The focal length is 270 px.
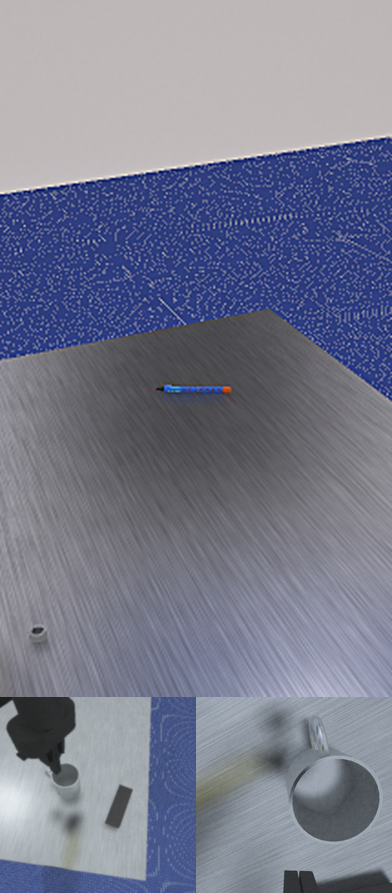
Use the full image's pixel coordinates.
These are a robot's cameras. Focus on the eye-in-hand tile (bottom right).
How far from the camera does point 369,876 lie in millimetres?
380

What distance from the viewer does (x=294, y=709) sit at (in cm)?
31.7

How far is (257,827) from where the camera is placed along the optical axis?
0.352m

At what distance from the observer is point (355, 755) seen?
13.19 inches

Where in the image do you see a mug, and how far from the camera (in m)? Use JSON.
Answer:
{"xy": [331, 791], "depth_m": 0.341}

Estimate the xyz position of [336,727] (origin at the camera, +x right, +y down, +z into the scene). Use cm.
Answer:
(5.0, -7.9, 32.5)

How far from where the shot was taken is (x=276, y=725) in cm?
32.0

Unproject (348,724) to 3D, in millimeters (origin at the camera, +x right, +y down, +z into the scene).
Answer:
(64, -83, 325)

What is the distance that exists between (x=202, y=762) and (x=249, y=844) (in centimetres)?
12.3

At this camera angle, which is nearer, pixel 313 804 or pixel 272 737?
pixel 272 737

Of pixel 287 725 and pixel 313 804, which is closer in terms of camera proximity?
pixel 287 725

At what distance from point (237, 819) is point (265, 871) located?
3.28 inches

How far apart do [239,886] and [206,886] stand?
47 millimetres

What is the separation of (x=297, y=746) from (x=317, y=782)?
0.050 meters

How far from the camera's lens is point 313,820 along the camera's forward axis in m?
0.314

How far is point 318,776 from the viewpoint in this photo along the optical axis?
335 millimetres

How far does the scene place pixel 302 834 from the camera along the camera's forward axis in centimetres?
35.8
